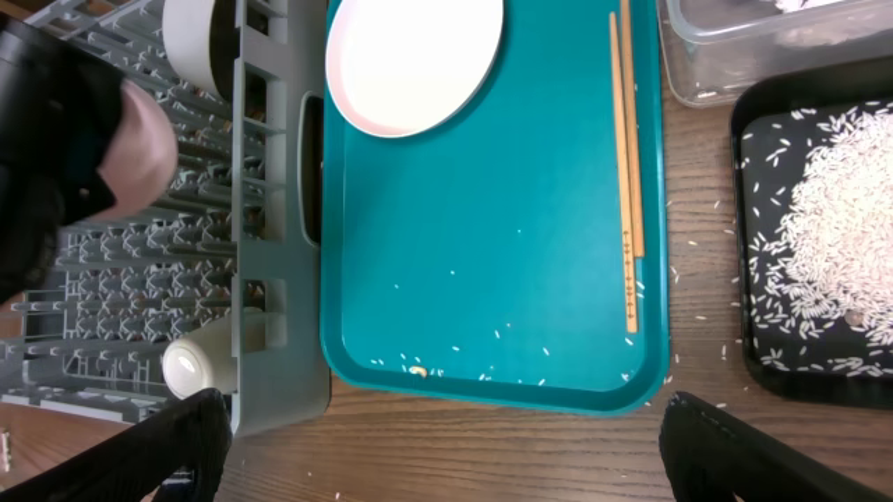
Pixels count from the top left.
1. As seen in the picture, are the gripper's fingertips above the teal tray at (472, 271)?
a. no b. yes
a.
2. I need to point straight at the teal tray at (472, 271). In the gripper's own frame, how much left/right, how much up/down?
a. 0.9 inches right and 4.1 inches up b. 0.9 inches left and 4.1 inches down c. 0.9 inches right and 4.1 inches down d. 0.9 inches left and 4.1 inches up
c.
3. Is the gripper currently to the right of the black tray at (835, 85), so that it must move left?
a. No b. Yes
a.
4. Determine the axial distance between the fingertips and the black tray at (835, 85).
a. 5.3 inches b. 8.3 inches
b.
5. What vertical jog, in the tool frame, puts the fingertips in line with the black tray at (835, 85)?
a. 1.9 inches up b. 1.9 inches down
a.
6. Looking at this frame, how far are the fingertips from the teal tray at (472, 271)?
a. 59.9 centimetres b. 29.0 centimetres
b.
